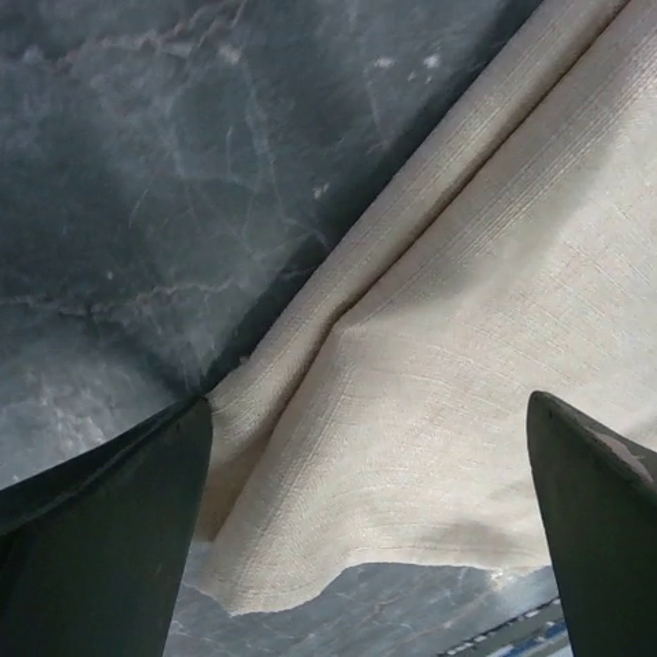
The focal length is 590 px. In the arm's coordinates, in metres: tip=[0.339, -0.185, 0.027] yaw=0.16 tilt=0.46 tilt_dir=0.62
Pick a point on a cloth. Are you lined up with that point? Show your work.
Cloth: at (656, 222)
Spot straight below the gripper: (354, 386)
Error right in the image ≈ 0.102 m
Error up in the image ≈ 0.020 m
Image right, in the arm's axes = (cos(yaw), sin(yaw)) = (cos(0.16), sin(0.16)) = (0.987, 0.159)
Image up, in the arm's axes = (-sin(yaw), cos(yaw)) = (-0.159, 0.987)
Move = error right × image right + error up × image up = 0.102 × (0.987, 0.159) + 0.020 × (-0.159, 0.987) = (0.097, 0.036) m
Target = tip + move = (0.339, -0.185) + (0.097, 0.036) = (0.436, -0.149) m
Distance to move = √(0.097² + 0.036²) = 0.103 m
Lined up (within 0.02 m)? 0.103 ≥ 0.02, so no
